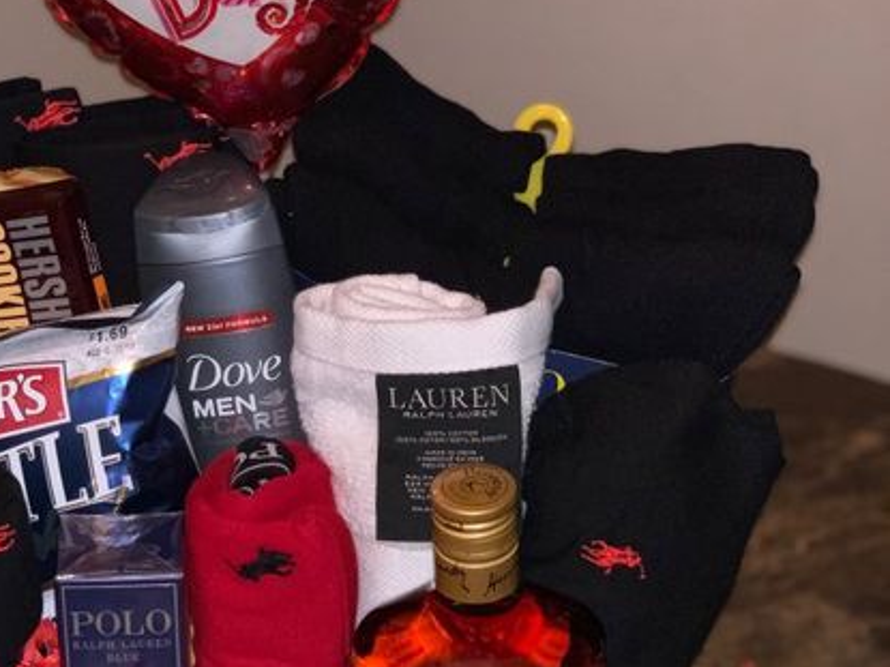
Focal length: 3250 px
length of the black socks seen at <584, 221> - 22 cm
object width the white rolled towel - 10 cm
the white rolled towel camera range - 130 cm
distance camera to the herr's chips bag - 132 cm
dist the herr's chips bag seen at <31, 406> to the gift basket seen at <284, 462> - 11 cm
